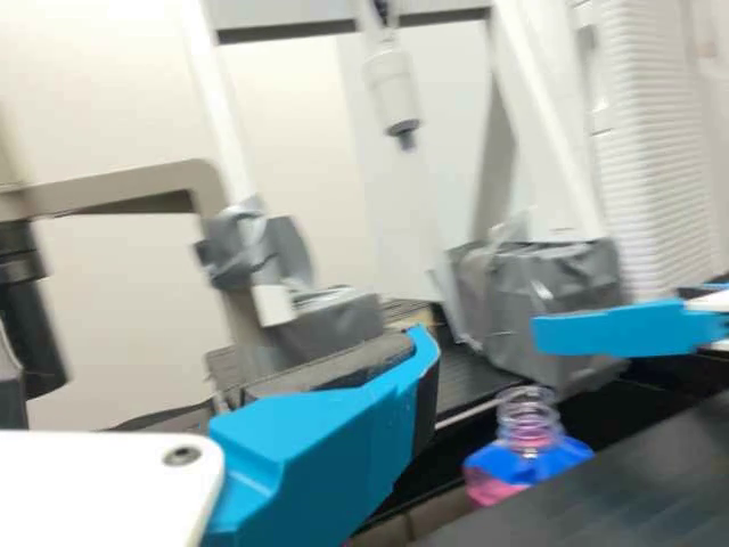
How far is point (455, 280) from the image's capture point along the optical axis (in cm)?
55.9

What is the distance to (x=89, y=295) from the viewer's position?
1.012m

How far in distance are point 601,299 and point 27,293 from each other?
43.5 cm

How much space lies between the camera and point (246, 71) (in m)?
1.076

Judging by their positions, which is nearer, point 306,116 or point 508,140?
point 508,140

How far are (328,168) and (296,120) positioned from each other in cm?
12.5

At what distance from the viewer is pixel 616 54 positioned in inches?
17.10

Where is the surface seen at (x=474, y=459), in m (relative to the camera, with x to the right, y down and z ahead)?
(0.080, 0.135, 0.363)

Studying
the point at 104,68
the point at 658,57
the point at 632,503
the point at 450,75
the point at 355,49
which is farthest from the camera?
the point at 104,68

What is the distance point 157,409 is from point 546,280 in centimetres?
91.2

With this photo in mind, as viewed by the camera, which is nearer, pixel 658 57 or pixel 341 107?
pixel 658 57

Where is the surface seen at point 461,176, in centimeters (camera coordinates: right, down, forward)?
(11.1, -11.2, 56.7)

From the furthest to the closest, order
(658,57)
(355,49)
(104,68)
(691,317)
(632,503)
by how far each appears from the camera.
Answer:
1. (104,68)
2. (355,49)
3. (658,57)
4. (691,317)
5. (632,503)

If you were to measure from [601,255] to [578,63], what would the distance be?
0.567ft

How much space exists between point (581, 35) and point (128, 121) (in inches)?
34.55

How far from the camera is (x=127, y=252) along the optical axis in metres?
1.028

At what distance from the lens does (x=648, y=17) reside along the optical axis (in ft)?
1.470

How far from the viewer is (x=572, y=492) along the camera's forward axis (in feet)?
0.937

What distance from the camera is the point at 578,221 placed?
1.401ft

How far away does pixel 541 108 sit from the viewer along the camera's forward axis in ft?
1.428

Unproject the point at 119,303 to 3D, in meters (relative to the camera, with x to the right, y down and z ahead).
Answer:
(-0.502, 0.061, 1.027)

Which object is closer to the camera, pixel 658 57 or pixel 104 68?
pixel 658 57

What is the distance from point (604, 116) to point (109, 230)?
3.046 feet
